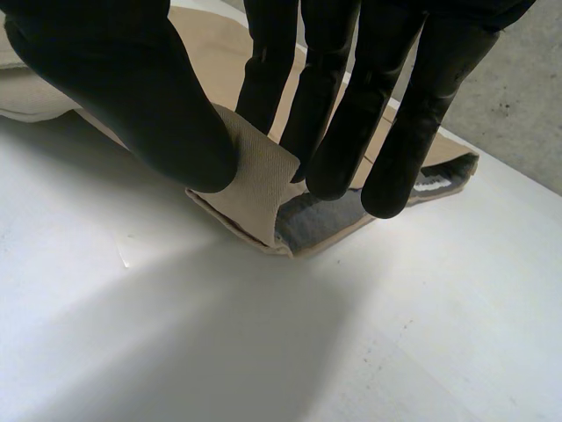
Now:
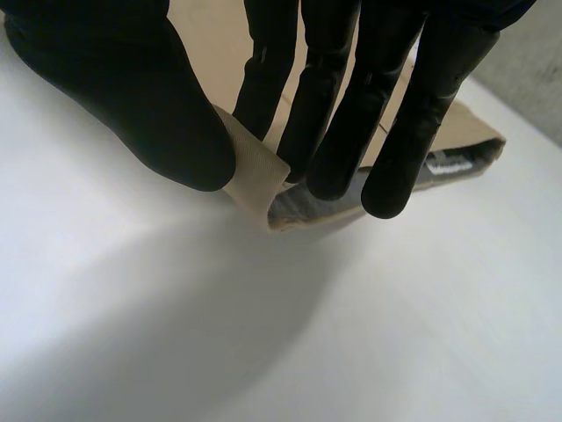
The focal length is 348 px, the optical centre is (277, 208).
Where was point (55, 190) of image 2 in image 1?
out of view
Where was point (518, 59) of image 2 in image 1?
[471, 99]
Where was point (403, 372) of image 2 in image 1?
out of view
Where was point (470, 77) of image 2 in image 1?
hidden
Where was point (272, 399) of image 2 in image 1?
out of view
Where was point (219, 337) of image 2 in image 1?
out of view
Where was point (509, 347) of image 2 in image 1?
out of view
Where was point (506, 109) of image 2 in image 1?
[470, 146]
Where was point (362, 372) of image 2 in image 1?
out of view
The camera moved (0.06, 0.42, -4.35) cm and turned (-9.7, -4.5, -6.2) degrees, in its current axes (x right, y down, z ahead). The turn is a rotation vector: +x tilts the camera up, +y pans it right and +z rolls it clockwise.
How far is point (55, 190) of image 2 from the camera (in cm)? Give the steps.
Same point in image 1: out of view, so can't triangulate
Depth by eye ≈ 16.6 cm
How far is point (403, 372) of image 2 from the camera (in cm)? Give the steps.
Same point in image 1: out of view, so can't triangulate
Depth by eye ≈ 17.8 cm
